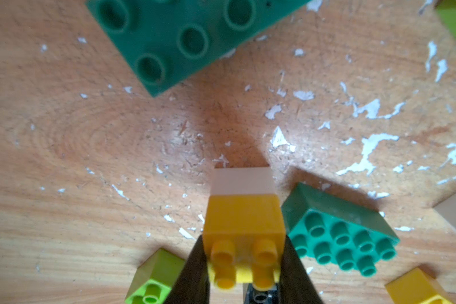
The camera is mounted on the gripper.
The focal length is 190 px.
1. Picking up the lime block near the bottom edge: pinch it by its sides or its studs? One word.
Sides
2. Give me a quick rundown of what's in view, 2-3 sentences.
Toy building bricks in green, lime, yellow and whitish colours are scattered on a wooden surface with worn, pale chipped patches. Dark gripper fingers come in from the bottom edge, with a yellow studded piece and a whitish one between them. Several of the other bricks are cut off by the frame.
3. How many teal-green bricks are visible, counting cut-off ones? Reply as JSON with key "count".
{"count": 2}
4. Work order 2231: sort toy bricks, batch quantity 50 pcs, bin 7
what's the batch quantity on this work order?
50 pcs
